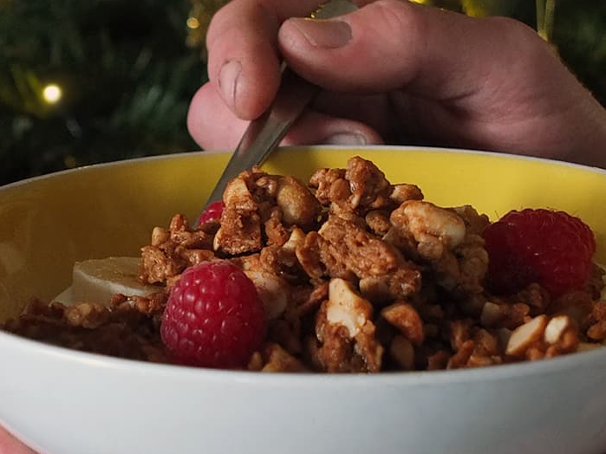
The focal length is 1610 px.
<question>What's the camera's distance to the banana slice at (103,281)? (in cm)</question>
<answer>34.5 cm</answer>
<question>Looking at this photo, is the raspberry at (538,251) or the metal spoon at (277,110) farther from where the picture was taken?</question>
<answer>the metal spoon</answer>
<question>Which lies at a shorter distance from the camera: point (413,119) or point (127,81)?</question>
<answer>point (413,119)</answer>
<question>In this picture, how far from the camera is point (261,423)? (in cm)</question>
<answer>26.4 cm</answer>
<question>Point (542,257) — depth? (in cm)</question>
<answer>32.5 cm</answer>
